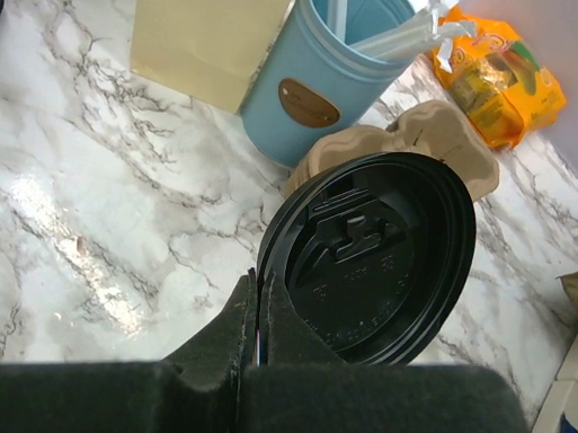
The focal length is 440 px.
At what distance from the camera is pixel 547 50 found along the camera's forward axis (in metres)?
0.618

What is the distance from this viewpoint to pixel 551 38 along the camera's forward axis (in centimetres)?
60.7

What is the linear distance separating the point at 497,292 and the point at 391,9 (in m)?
0.320

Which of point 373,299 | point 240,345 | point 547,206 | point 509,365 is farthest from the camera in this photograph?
point 547,206

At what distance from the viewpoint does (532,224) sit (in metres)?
0.567

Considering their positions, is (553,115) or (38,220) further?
(553,115)

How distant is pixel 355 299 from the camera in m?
0.172

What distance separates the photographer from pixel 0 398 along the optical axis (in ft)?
0.104

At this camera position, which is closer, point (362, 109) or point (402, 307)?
point (402, 307)

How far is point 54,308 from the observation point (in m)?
0.318

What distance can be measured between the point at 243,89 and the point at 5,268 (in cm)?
25.0

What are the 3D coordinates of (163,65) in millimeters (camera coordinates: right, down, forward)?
(-116, -139, 409)

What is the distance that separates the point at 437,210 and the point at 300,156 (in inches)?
10.74

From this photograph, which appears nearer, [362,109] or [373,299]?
[373,299]

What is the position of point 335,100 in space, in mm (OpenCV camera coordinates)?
(37, -94, 363)

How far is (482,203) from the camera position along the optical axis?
546mm

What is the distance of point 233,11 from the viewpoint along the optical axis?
347 millimetres

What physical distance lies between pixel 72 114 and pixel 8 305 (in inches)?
6.72

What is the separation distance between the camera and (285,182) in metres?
0.443

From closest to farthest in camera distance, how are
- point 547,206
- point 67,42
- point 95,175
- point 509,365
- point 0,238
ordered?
point 0,238, point 95,175, point 67,42, point 509,365, point 547,206

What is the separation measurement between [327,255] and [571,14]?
615mm

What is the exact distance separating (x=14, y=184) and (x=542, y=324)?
551 mm

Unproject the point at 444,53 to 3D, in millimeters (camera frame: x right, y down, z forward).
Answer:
(105, -110, 301)
